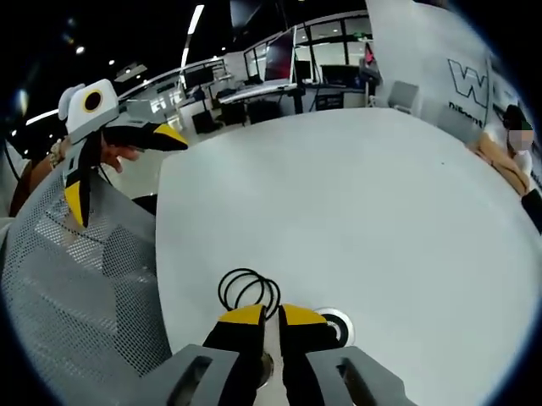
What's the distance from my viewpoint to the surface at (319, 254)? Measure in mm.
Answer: 170 mm
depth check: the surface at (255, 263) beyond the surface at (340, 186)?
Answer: No
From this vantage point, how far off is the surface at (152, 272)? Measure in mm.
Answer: 191 mm
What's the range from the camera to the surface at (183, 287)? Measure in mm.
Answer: 155 mm
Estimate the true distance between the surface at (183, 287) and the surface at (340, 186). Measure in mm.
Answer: 237 mm
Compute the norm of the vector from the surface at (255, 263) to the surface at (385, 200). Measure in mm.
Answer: 189 mm
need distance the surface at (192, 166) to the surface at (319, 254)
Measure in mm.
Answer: 325 mm
